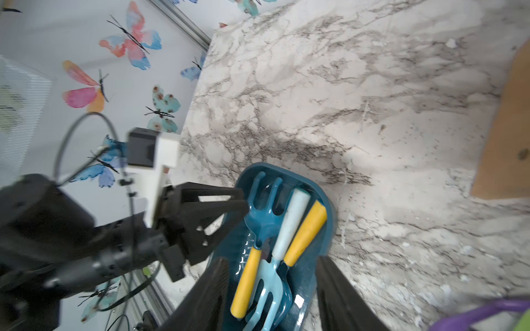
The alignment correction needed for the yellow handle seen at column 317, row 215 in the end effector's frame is 58 millimetres right and 69 millimetres down.
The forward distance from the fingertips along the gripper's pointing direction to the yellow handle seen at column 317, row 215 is 119 millimetres.
